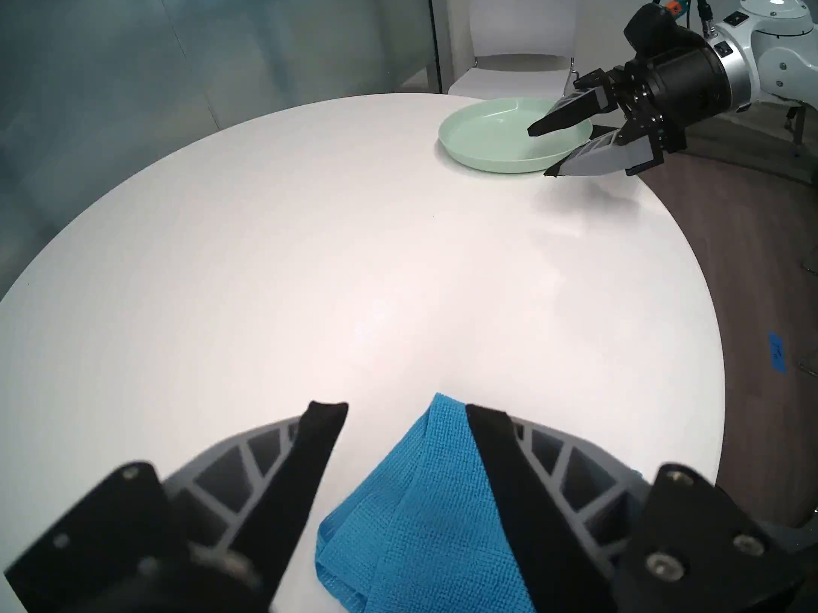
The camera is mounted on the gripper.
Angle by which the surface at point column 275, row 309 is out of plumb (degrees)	90°
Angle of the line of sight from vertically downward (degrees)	42°
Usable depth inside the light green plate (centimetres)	1.7 centimetres
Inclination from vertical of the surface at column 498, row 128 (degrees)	87°
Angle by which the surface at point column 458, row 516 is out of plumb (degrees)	61°
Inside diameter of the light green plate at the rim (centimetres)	16.9 centimetres
